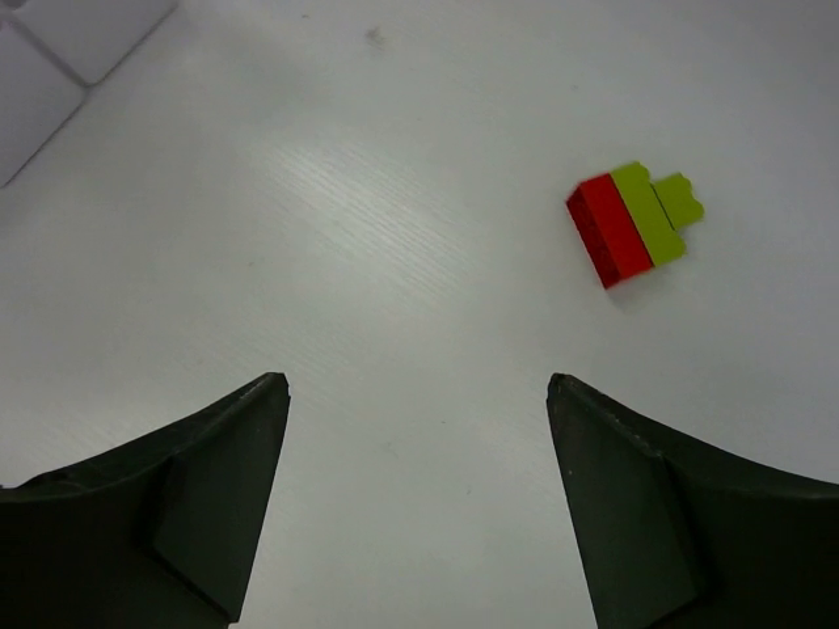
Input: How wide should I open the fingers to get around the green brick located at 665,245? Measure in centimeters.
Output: approx. 1.9 centimeters
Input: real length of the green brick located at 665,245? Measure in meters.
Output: approx. 0.061 meters
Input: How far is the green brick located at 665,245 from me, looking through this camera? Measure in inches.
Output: approx. 11.5 inches
